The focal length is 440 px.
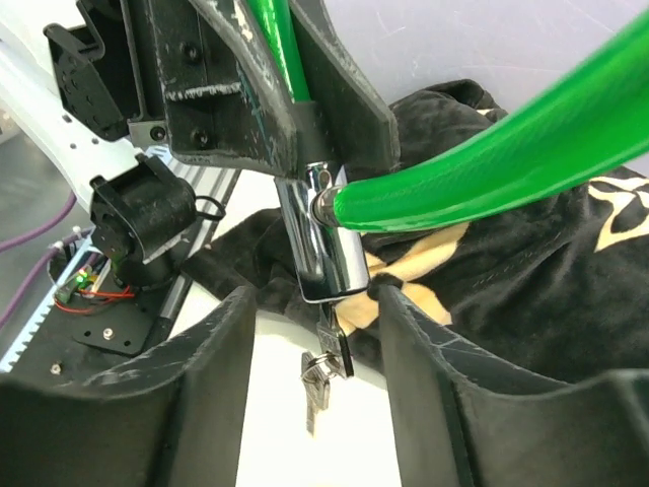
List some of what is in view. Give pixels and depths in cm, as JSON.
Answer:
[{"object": "small silver key", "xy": [331, 350], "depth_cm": 13.1}]

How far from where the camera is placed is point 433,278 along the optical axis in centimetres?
39.6

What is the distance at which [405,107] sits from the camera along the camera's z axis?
0.547 metres

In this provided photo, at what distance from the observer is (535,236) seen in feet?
1.227

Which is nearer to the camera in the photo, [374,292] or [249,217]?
[374,292]

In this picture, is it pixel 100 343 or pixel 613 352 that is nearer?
pixel 613 352

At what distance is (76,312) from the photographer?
17.32 inches

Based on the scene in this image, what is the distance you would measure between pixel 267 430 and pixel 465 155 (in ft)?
1.337

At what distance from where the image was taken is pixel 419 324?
0.107m

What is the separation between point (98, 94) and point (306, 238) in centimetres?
20.9

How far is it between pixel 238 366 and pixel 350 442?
364mm

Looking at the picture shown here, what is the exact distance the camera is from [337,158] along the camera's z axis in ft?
0.410

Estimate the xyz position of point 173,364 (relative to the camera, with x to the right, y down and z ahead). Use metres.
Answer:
(-0.028, 0.023, 0.081)

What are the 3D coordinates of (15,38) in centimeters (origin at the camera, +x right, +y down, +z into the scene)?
(-23.4, -15.6, 32.9)

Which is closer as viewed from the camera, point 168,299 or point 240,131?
point 240,131

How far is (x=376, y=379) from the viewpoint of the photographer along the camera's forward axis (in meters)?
0.471

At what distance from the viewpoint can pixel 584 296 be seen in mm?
365

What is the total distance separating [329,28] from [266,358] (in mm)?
385
